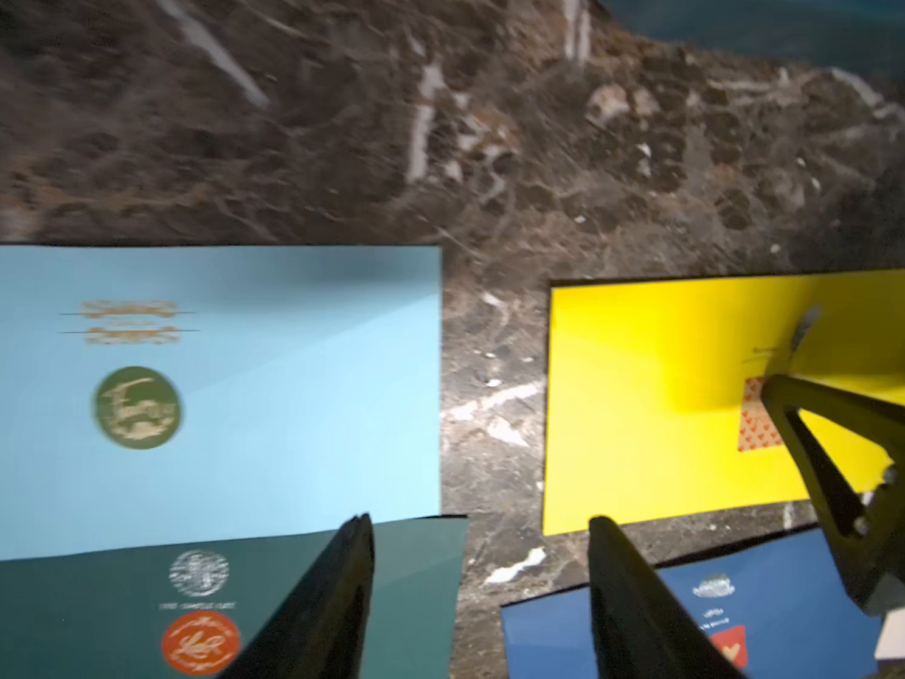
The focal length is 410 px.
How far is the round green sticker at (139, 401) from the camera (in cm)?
15.7
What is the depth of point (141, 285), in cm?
14.4
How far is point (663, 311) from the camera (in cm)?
17.4
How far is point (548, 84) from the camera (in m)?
0.149
